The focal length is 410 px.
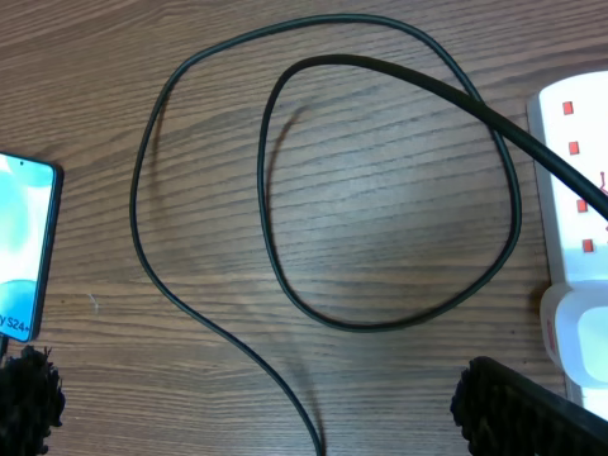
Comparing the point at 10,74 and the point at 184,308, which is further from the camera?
the point at 10,74

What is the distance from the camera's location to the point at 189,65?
11.89 inches

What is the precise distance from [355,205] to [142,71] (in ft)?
0.641

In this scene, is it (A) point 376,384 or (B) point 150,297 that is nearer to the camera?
(A) point 376,384

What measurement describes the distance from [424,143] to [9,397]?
0.257 m

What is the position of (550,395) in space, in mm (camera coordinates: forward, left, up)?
(78, -44, -30)

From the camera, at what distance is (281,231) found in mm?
294

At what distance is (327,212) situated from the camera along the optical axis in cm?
28.8

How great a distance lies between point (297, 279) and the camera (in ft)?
0.964

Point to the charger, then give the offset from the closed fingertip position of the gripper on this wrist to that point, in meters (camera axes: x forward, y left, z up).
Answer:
[133, 190], offset (0.205, 0.120, 0.063)

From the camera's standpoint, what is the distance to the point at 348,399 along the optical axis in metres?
0.290

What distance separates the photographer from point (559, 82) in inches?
9.25

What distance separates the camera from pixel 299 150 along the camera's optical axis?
0.290 metres

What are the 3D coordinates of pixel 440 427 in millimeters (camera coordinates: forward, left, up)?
(279, -89, -132)

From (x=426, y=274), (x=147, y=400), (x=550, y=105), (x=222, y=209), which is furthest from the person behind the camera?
(x=147, y=400)

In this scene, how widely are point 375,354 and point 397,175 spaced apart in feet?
0.398

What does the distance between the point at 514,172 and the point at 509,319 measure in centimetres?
9.1

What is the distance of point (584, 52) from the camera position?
0.255 metres
